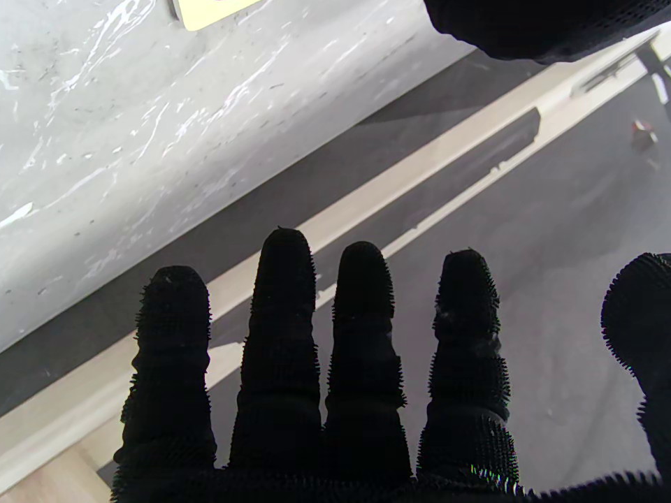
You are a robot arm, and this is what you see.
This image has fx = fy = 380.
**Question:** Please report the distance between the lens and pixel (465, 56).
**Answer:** 55.4 centimeters

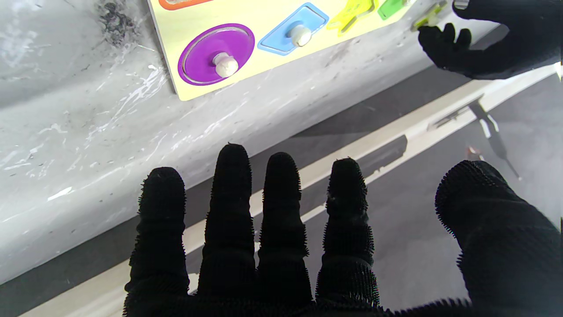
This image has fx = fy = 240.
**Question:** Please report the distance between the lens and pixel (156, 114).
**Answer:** 17.3 centimeters

